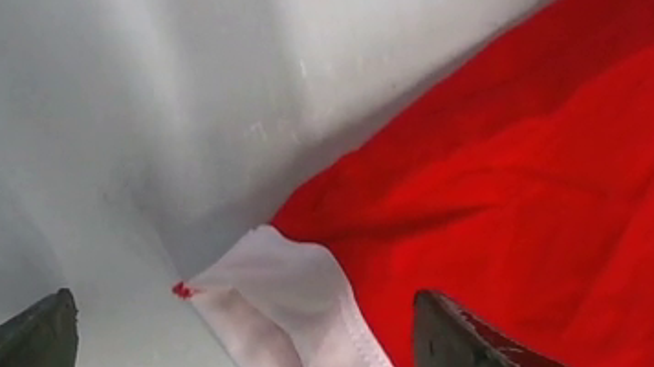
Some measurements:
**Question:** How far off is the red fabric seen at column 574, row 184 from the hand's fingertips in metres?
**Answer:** ~0.097 m

